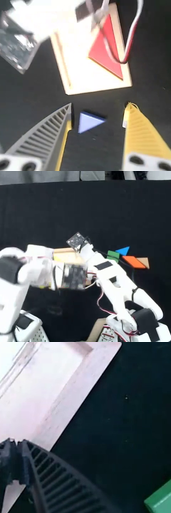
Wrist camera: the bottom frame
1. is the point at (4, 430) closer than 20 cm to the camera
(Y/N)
Y
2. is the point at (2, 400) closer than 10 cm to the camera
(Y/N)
N
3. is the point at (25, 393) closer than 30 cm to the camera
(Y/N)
Y
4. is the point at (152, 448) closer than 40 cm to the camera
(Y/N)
Y
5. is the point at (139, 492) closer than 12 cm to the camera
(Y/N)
N
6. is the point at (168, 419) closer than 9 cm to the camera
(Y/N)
N
